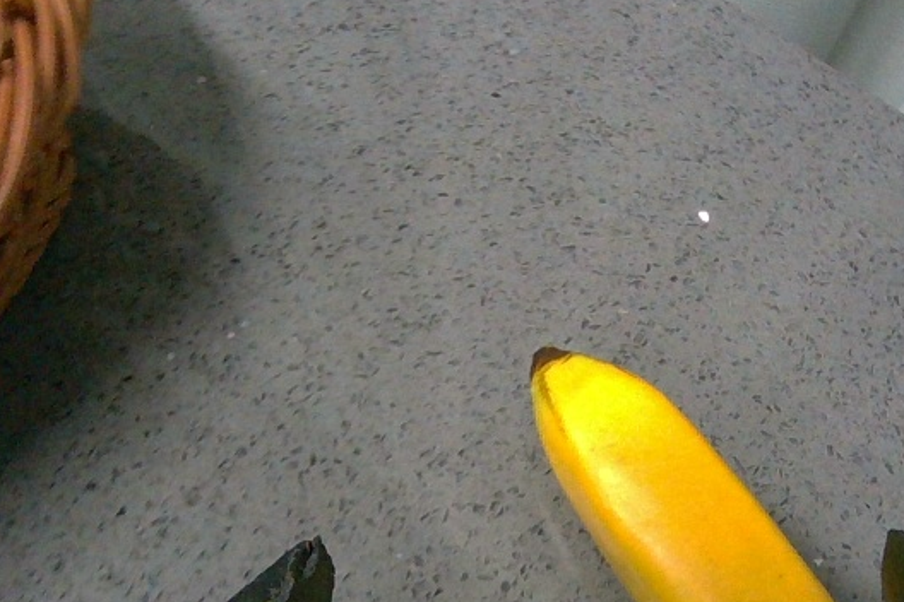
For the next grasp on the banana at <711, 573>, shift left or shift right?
right

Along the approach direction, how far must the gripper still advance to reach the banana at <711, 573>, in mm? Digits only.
28

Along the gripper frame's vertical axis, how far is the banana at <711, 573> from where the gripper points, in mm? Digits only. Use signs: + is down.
31

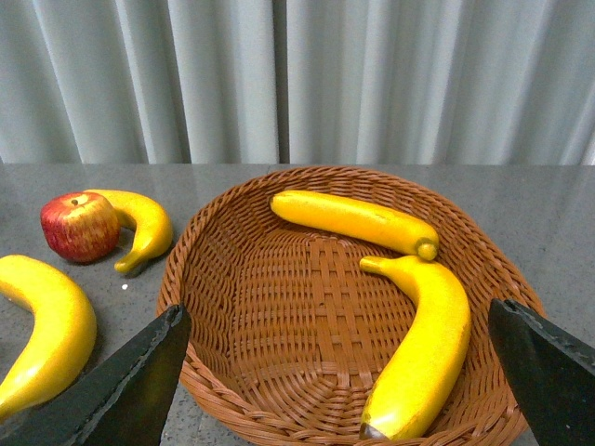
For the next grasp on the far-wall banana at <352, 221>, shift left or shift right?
right

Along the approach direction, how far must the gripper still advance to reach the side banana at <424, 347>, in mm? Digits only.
90

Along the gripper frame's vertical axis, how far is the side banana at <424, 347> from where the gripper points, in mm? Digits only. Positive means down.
115

